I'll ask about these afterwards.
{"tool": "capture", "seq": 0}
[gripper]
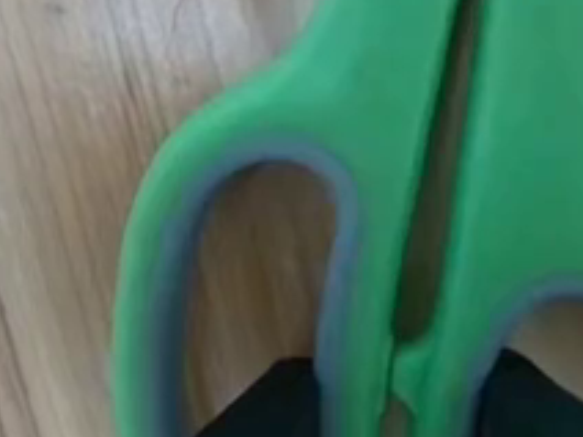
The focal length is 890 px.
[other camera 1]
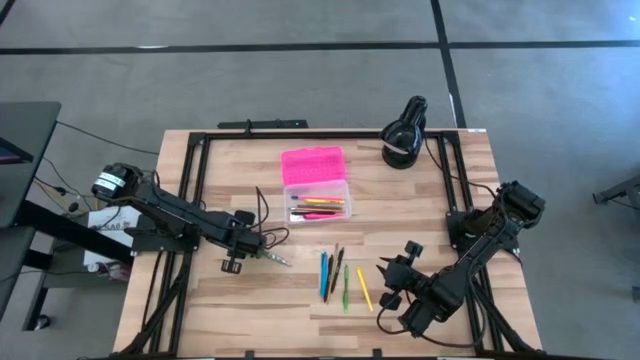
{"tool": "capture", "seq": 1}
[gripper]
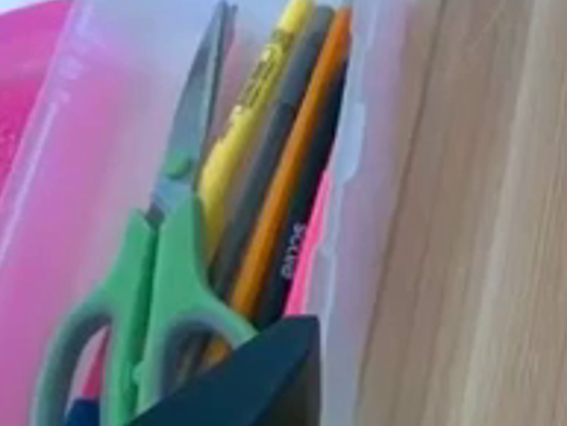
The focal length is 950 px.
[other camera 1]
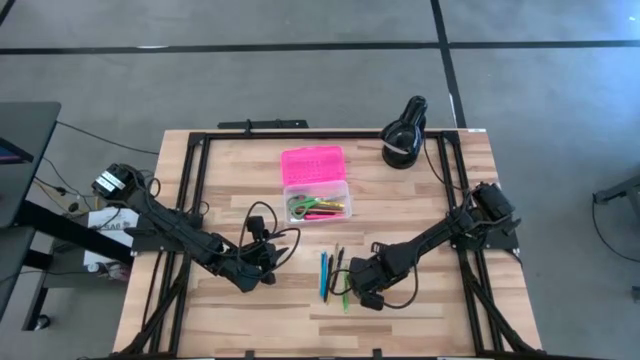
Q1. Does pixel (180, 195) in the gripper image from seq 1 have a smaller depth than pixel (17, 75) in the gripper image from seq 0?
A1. nope

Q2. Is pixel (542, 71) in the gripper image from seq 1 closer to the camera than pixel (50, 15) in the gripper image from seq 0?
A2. nope

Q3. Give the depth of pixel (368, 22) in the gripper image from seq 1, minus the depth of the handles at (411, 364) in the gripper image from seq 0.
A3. 17.7 centimeters

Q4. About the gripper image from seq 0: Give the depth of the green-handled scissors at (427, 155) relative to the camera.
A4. 9.9 centimeters

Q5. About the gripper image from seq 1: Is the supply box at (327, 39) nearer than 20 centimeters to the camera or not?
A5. nope

